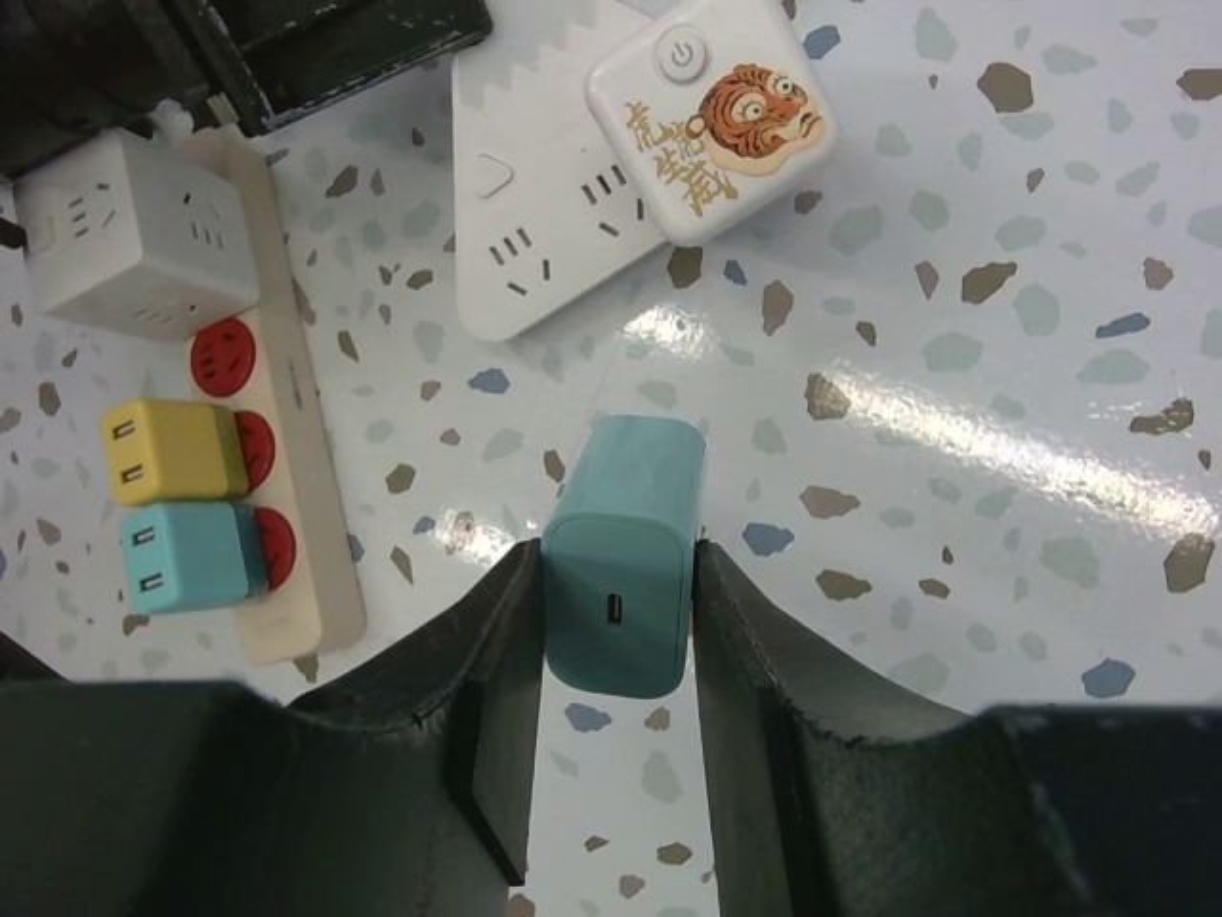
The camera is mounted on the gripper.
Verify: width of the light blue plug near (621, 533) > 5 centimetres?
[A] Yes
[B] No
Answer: B
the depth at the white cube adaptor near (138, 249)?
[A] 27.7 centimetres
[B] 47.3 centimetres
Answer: A
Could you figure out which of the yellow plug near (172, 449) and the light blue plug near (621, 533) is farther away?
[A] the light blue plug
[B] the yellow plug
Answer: B
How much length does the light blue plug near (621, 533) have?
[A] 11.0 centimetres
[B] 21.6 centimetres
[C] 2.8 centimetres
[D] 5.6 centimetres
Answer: D
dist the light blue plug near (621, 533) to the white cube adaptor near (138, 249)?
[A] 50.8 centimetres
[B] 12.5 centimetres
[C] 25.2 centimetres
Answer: C
